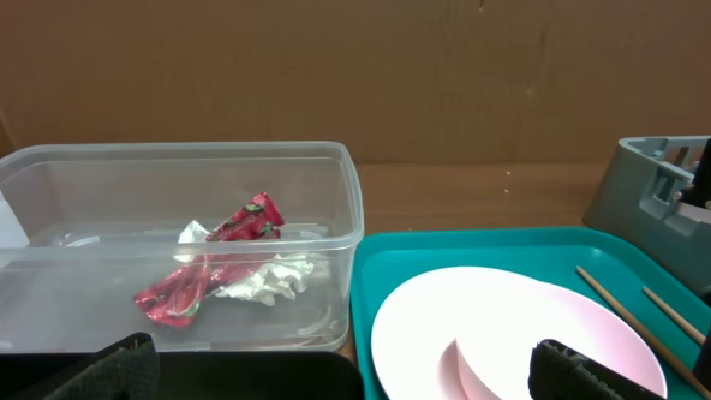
The side offset from the fingertips to the chopstick near (685, 324) works out to 28.3 centimetres to the right.
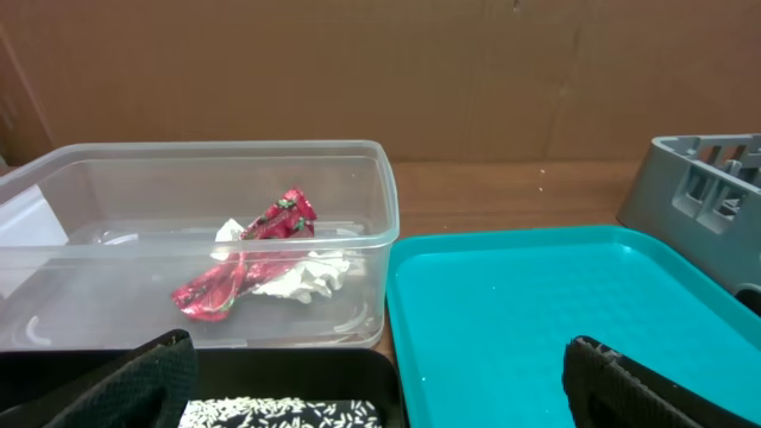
The side offset from the fingertips to the red wrapper near (205, 297) works out to 12.4 centimetres to the left.
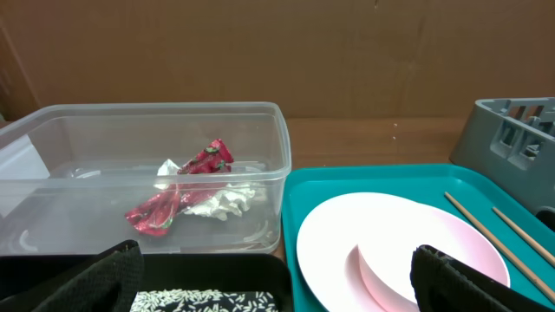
The side offset from the fingertips to the grey dish rack near (506, 146) works out to 31.5 centimetres to the right.
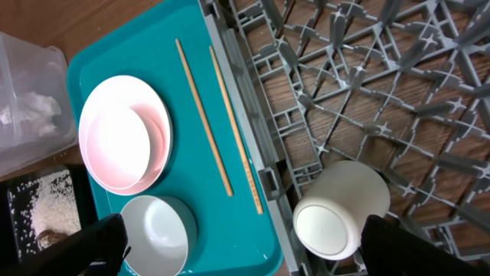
The side offset from the fingertips to the teal tray near (237, 250) works out to 0.8 centimetres to the left.
